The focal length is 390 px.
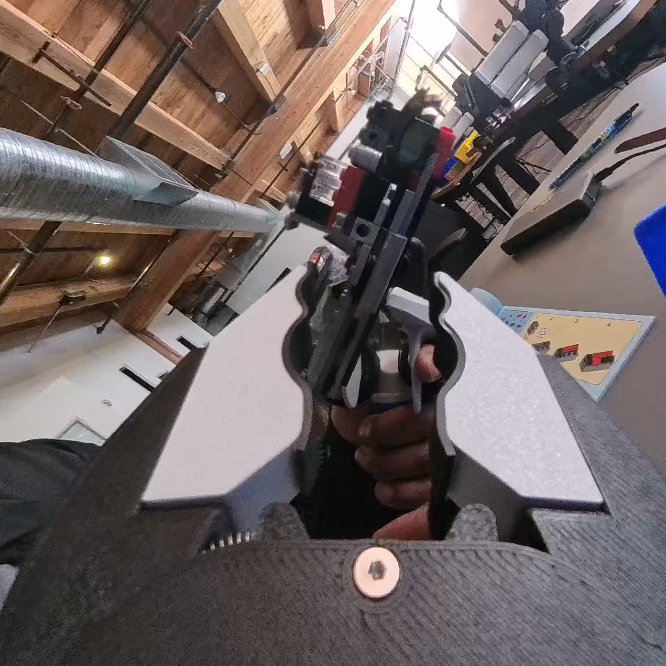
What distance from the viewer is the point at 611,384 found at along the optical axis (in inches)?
8.85

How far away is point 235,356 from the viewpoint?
95mm

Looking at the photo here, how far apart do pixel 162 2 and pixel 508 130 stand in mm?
3303

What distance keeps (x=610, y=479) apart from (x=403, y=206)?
107 mm

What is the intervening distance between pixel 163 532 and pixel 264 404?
0.088 ft

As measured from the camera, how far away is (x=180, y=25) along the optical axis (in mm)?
3464

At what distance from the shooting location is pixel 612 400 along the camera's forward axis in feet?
0.712

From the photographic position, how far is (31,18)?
255.3 cm

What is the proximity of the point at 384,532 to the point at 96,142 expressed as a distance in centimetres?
448.1

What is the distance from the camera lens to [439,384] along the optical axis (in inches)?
8.74

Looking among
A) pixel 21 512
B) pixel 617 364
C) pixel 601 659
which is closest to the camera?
pixel 601 659

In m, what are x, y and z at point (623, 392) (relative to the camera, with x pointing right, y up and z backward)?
(0.175, -0.036, -0.214)

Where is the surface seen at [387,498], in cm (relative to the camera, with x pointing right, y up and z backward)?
(3.5, -10.0, -23.8)

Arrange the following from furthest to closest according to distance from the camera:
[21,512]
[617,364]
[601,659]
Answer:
[21,512]
[617,364]
[601,659]

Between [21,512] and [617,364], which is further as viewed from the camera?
[21,512]

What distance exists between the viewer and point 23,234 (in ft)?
12.630

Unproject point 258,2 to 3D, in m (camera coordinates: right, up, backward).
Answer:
(-0.774, 3.565, -4.052)

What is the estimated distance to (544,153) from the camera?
11.737 ft

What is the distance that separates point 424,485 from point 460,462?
0.586 feet

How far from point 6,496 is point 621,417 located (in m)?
0.431

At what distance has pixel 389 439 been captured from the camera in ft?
0.770

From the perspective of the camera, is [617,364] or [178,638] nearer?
[178,638]

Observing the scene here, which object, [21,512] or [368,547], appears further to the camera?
[21,512]
